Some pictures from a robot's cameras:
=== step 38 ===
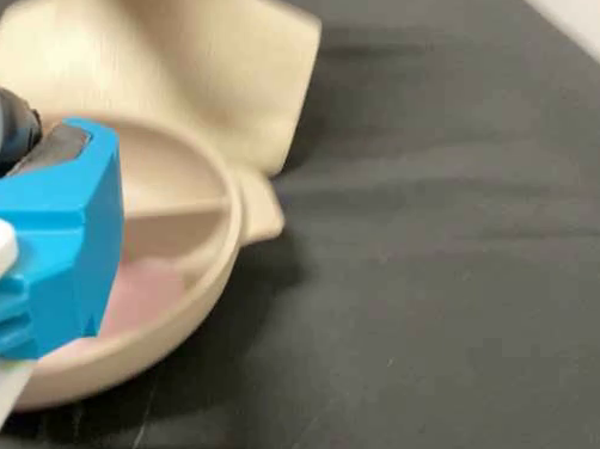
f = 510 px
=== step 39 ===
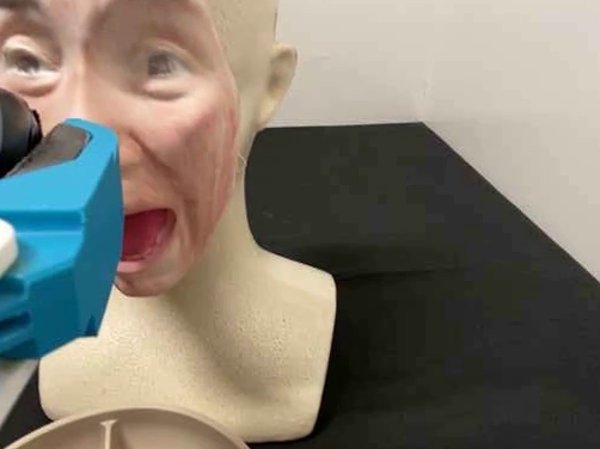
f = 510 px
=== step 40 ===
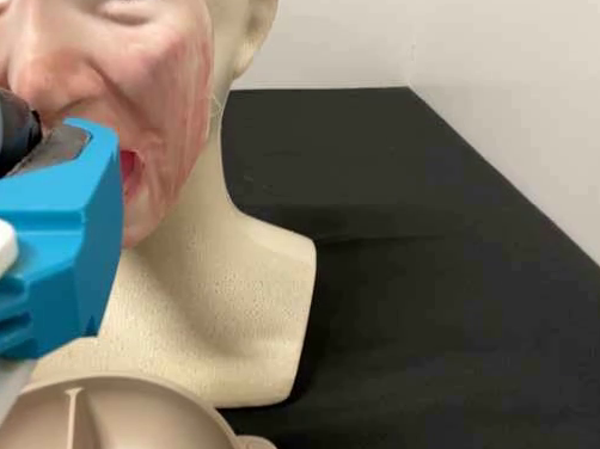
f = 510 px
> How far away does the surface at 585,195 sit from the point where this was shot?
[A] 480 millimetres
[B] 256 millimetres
A
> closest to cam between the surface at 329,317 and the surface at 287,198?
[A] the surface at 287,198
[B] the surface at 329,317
B
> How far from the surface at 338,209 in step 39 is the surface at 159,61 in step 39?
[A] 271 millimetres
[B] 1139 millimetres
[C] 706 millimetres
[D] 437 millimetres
D
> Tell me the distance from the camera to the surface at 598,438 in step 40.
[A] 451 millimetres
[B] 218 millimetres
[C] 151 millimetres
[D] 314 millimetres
D
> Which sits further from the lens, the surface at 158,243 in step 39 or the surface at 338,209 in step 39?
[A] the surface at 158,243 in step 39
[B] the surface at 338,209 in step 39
B
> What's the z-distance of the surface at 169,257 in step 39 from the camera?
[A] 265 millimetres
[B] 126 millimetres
A
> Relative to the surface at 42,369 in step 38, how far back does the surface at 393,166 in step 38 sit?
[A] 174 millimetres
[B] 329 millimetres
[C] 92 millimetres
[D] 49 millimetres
A
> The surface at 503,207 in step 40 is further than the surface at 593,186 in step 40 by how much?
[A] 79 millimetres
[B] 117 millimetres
A
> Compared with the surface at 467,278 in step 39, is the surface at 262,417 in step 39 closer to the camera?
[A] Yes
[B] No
A
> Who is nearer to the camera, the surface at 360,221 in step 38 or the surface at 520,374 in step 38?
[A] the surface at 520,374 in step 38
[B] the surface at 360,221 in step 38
A
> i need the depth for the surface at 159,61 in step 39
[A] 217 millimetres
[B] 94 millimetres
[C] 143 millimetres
A
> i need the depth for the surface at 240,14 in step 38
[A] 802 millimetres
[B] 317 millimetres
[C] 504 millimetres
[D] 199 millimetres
B
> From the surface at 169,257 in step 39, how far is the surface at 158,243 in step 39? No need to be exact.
11 millimetres
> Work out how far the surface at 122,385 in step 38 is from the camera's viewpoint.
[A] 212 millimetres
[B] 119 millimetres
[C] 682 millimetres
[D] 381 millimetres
A
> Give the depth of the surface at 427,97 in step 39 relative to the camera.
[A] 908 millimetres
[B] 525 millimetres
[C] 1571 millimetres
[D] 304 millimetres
A
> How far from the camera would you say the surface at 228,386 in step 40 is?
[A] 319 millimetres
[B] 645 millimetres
A
